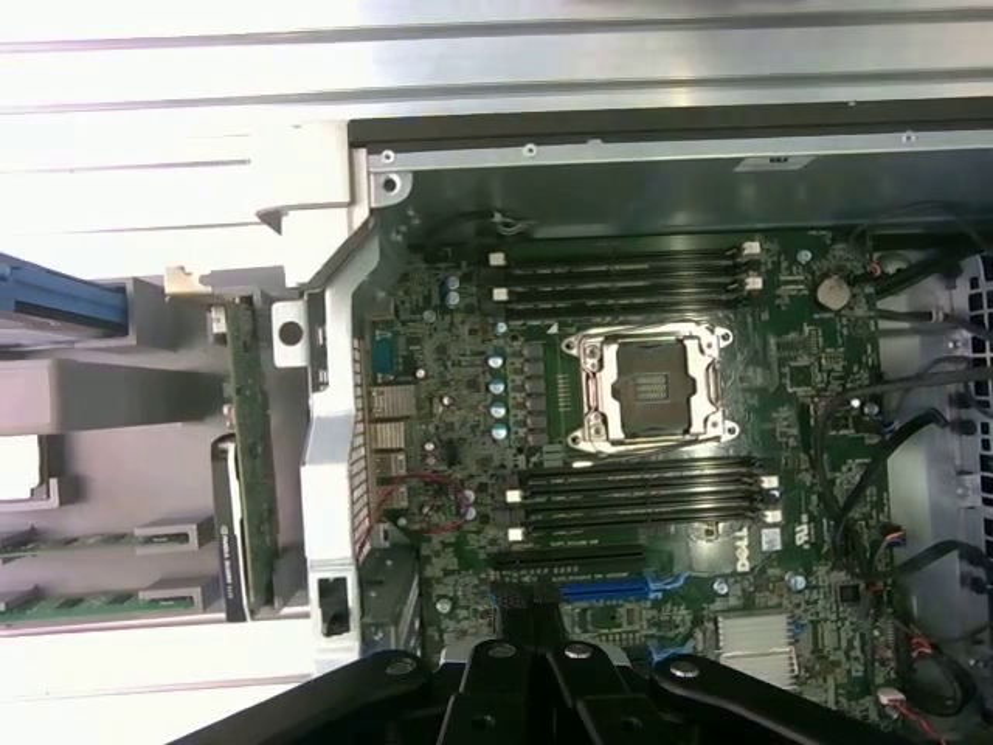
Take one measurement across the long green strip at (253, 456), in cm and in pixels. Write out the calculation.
Real size ≈ 15.9 cm
Opposite edges: (242, 299), (265, 604)
Size in pixels = √((265 − 242)² + (604 − 299)²) = 306 px
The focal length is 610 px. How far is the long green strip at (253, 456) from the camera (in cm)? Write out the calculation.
Depth = focal length × real size / size in pixels = 610 × 15.9 / 306 = 31.7 cm
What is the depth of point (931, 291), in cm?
38.2
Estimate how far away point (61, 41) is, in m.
0.381
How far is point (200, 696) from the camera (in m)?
0.372
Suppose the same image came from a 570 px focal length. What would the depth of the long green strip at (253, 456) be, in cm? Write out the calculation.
Depth = focal length × real size / size in pixels = 570 × 15.9 / 306 = 29.6 cm
